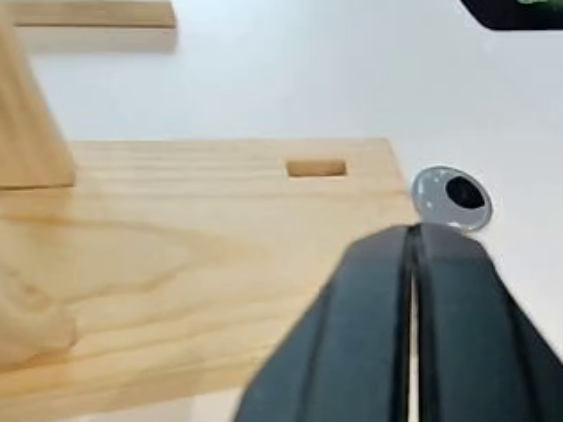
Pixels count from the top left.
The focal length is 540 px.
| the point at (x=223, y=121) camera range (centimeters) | 35.8 |
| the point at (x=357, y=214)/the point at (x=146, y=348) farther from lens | point at (x=357, y=214) |
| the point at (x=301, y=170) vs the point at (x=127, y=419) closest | point at (x=127, y=419) |
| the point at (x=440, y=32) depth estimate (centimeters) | 47.3 |
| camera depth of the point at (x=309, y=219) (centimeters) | 28.6 |
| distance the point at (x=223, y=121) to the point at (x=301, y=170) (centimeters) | 7.3 |
